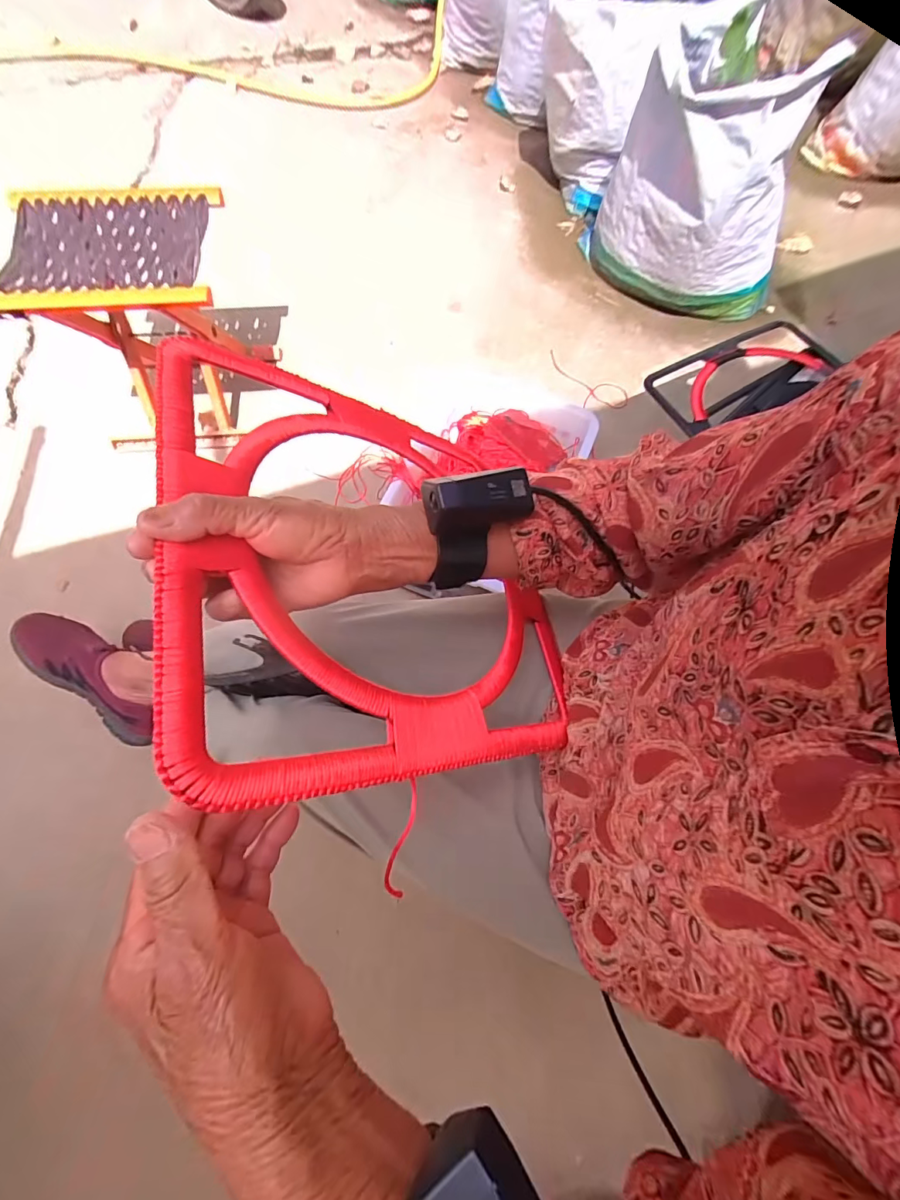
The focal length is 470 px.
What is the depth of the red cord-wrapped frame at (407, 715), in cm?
37.3
